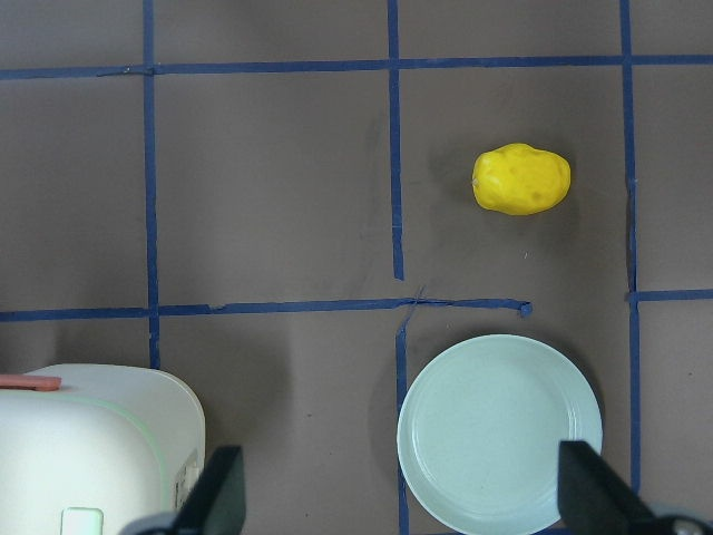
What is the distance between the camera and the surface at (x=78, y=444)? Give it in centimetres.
33.4 centimetres

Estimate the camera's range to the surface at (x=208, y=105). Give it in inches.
20.1 inches

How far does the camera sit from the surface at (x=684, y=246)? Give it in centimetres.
52.4 centimetres

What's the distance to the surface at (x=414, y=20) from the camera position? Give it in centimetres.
51.4 centimetres

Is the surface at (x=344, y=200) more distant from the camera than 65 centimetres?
No

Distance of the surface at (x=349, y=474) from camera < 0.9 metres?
Yes

